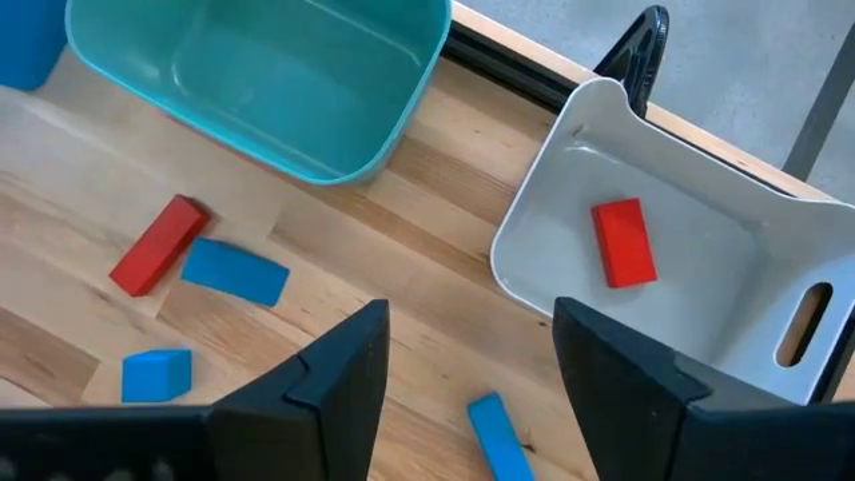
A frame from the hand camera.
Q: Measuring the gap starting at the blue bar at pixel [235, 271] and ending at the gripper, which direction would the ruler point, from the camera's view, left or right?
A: right
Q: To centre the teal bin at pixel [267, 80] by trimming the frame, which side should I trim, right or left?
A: right
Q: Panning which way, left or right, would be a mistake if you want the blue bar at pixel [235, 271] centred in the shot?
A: right
